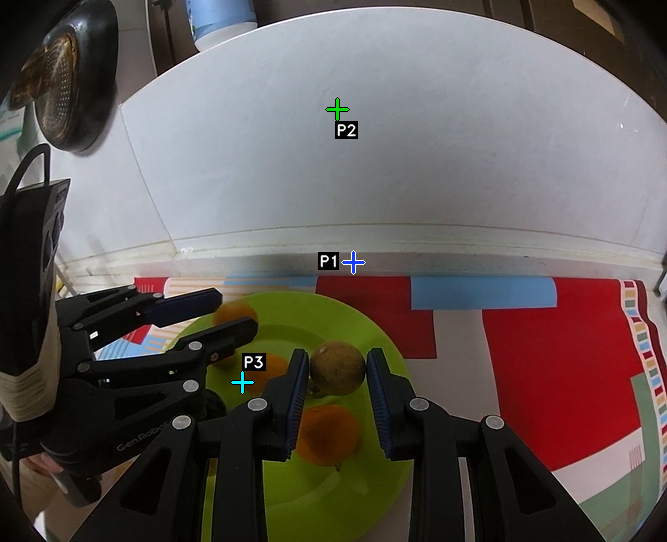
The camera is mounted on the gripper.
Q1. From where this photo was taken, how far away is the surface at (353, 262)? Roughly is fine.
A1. 23 centimetres

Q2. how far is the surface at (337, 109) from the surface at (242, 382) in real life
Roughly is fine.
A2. 20 centimetres

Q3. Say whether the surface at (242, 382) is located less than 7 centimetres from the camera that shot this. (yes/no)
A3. No

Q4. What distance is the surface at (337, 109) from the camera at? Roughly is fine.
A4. 15 centimetres

